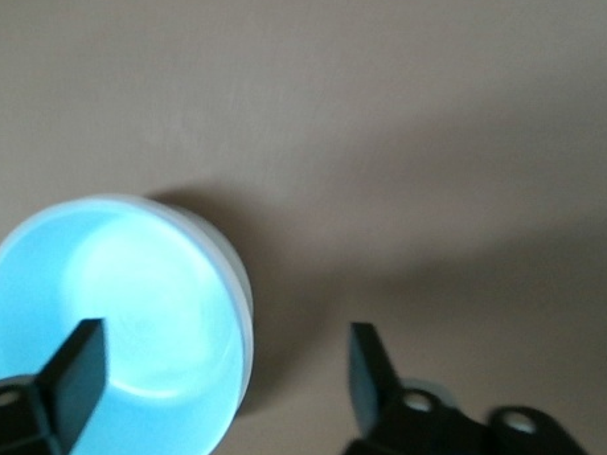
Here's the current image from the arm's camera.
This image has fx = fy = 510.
- forward fingertip travel left to the blue bowl at pixel x=143, y=265: 90 millimeters
